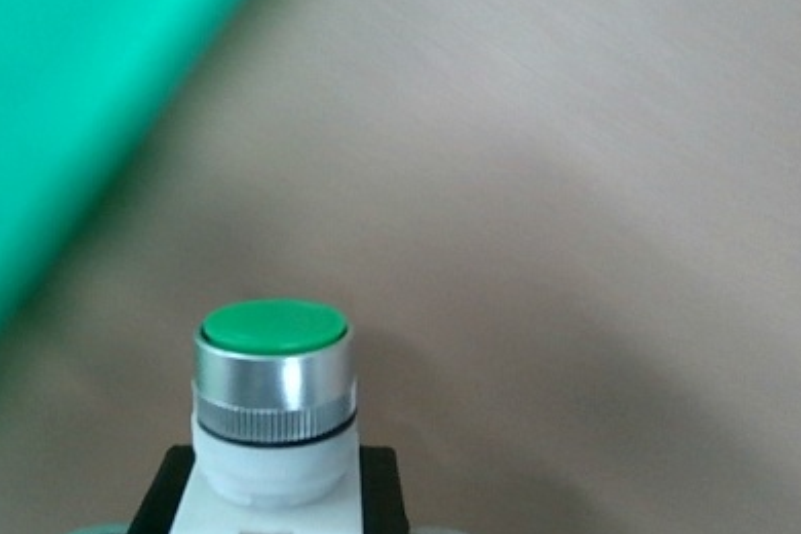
> Where should a highlight box go to cover the whitish green-capped button @ column 274, row 368, right or left?
left
> Suppose the image is mirrored so that its top and bottom trade places. Is the whitish green-capped button @ column 274, row 368 then on the right or left side?
left
